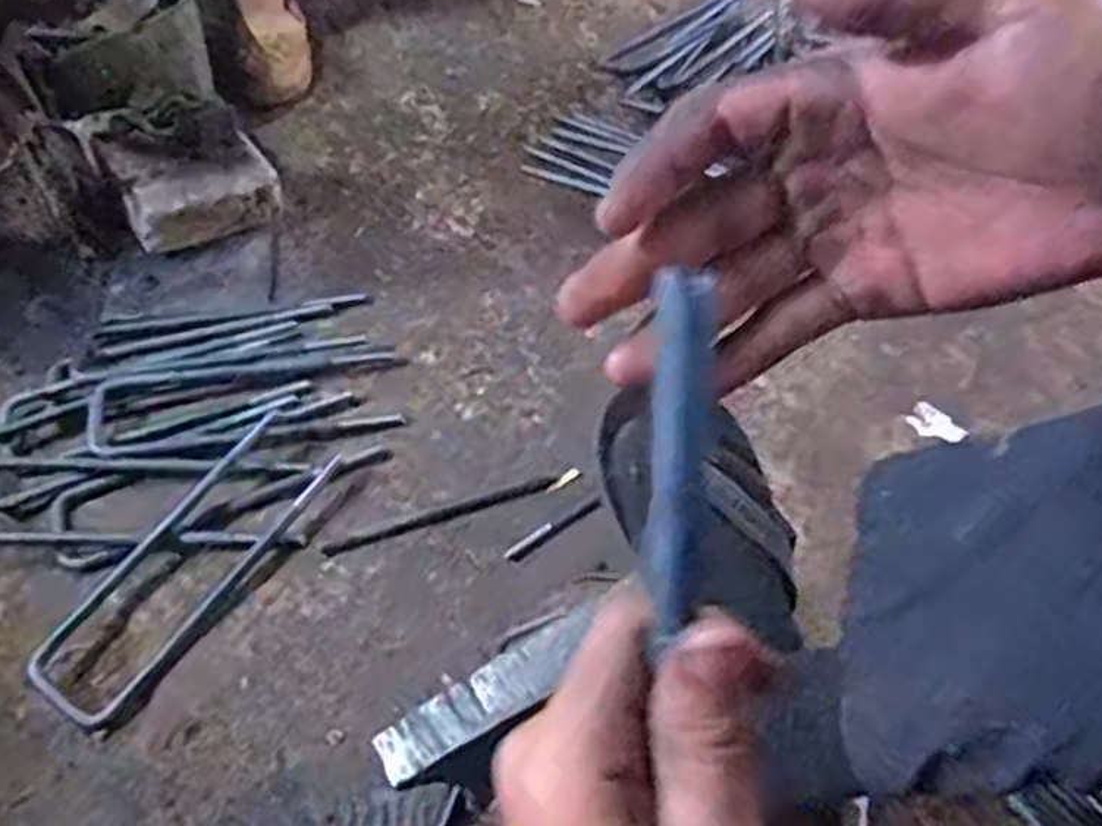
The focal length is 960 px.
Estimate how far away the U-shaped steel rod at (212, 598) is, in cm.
104.1
